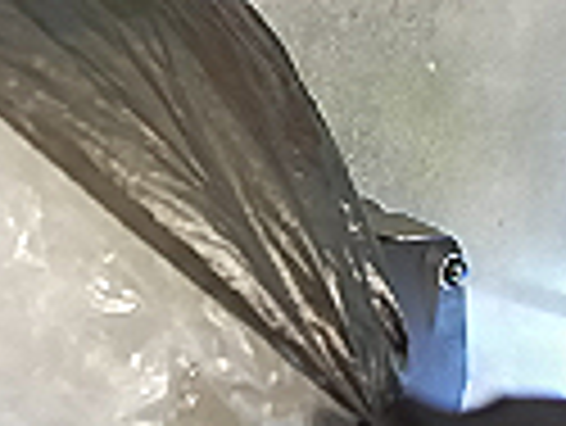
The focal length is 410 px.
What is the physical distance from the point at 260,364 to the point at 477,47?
1238 mm

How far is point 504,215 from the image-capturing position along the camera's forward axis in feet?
4.425

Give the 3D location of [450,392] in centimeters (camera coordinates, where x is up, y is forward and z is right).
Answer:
(-29.3, 67.9, 27.3)

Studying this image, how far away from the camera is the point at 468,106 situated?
114.3 centimetres

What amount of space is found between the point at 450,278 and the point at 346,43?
52.1 centimetres

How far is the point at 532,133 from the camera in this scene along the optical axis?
137.0 cm

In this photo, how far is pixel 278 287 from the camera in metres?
0.124

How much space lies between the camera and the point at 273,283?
0.123 meters

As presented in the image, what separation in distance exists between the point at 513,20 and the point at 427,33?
0.400 metres

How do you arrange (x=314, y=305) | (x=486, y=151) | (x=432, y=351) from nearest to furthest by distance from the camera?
(x=314, y=305) → (x=432, y=351) → (x=486, y=151)

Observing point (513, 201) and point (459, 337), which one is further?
point (513, 201)

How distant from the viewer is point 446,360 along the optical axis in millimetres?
669

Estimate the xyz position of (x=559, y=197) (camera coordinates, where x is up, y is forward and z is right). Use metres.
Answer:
(0.059, 1.562, 1.029)

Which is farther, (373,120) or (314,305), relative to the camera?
(373,120)

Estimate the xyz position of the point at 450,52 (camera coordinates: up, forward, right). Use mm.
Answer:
(412, 1065, 428)

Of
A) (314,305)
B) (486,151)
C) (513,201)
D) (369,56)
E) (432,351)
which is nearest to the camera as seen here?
(314,305)

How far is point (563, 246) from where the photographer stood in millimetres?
1669

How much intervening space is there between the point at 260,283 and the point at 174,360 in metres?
0.044

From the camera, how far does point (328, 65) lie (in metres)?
0.841

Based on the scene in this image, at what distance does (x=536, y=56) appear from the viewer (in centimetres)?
131.7

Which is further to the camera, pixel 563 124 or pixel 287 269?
pixel 563 124

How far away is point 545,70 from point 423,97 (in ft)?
2.060
